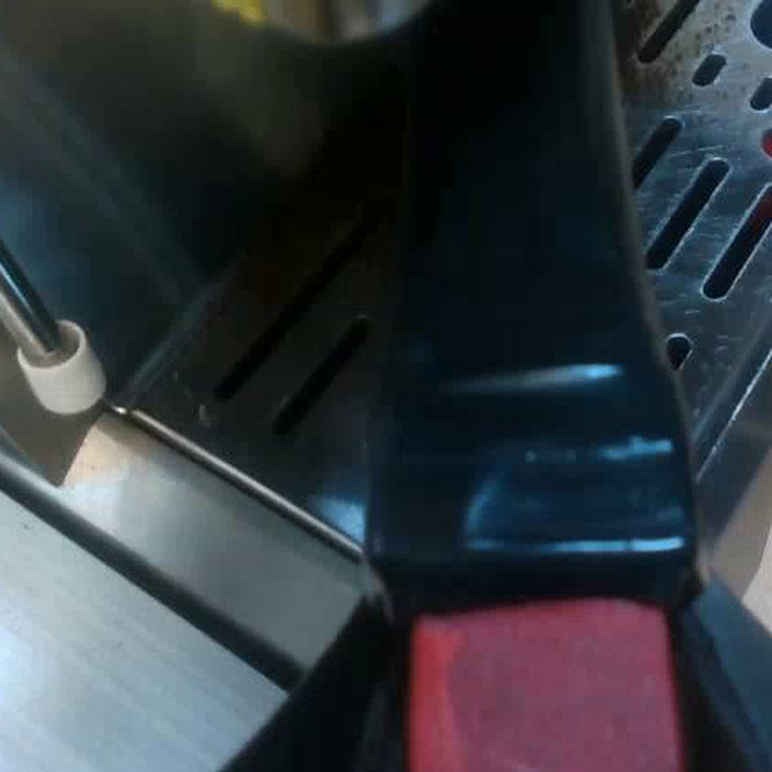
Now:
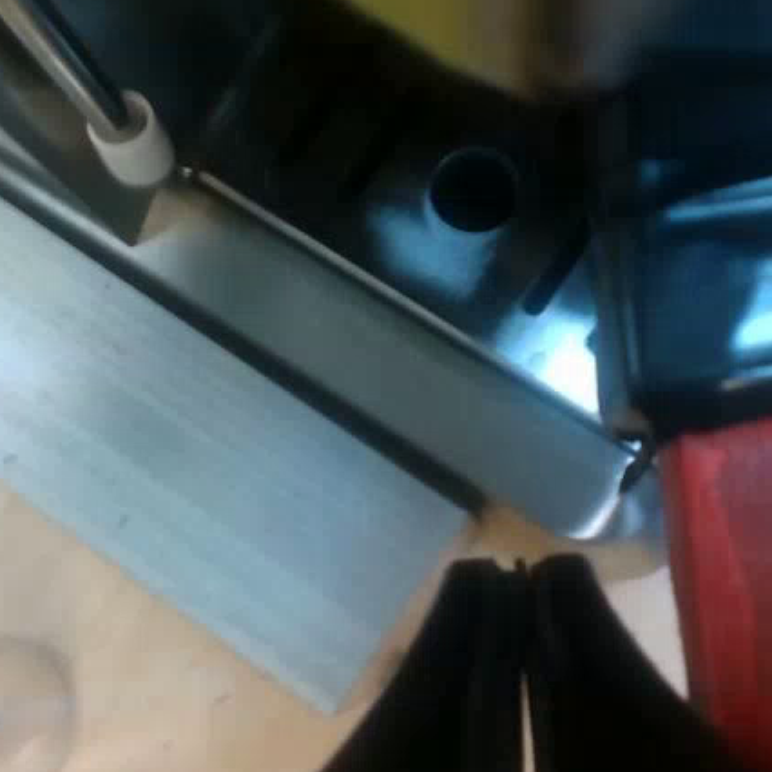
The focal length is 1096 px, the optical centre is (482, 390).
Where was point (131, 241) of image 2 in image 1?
[58, 481]
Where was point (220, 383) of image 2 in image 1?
[135, 623]
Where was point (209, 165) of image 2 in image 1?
[142, 404]
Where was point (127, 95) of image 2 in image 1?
[62, 323]
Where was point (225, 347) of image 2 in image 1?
[144, 585]
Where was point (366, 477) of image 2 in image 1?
hidden
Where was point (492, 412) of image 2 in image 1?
hidden
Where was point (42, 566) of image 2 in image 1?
out of view
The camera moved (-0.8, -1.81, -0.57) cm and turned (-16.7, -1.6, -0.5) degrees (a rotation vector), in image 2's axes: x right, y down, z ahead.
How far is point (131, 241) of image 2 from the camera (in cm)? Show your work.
Match in image 1: (58, 481)
Lens distortion: small
Corrected for the turn = (58, 481) rotated by (16.7, 1.6, 0.5) degrees = (86, 155)
Shift in y = 155 - 241 = -86 px
Pixels from centre = 155 - 390 = -235 px
Depth = (focal length * move down - pixels from centre * move ahead) / shift = (1096 * (-1.81) - (-235) * (-0.57)) / (-86) = (-1983.76 - 133.95) / (-86) = -2117.71 / (-86) = 24.6 cm
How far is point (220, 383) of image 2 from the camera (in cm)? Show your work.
Match in image 1: (135, 623)
Lens distortion: small
Corrected for the turn = (135, 623) rotated by (16.7, 1.6, 0.5) degrees = (174, 297)
Shift in y = 297 - 383 = -86 px
Pixels from centre = 297 - 390 = -93 px
Depth = (focal length * move down - pixels from centre * move ahead) / shift = (1096 * (-1.81) - (-93) * (-0.57)) / (-86) = (-1983.76 - 53.01) / (-86) = -2036.77 / (-86) = 23.7 cm
